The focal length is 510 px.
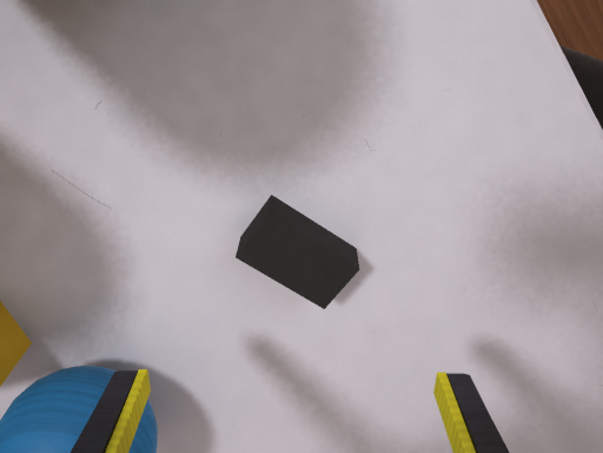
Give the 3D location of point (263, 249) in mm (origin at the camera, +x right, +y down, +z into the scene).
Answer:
(-12, 7, 167)

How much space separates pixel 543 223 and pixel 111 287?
0.514 feet

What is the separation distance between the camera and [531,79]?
0.15 meters

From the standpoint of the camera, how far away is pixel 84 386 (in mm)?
180

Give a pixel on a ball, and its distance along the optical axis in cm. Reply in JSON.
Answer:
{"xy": [64, 413], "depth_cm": 17.0}

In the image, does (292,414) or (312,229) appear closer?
(312,229)

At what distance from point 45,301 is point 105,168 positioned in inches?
2.50

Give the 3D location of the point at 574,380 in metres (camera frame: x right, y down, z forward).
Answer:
(0.111, 0.062, 0.209)

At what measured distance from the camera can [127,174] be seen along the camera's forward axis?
171 mm

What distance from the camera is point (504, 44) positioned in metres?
0.15

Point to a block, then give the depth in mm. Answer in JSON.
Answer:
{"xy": [298, 253], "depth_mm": 167}

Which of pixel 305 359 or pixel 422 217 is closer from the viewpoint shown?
pixel 422 217

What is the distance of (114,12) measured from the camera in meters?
0.15

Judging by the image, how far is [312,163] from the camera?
0.17 m

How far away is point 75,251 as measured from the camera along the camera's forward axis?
185 millimetres

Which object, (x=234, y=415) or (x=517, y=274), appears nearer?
(x=517, y=274)

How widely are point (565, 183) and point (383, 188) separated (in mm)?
60

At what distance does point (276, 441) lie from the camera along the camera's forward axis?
0.23 m

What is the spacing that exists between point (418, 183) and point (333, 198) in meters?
0.03
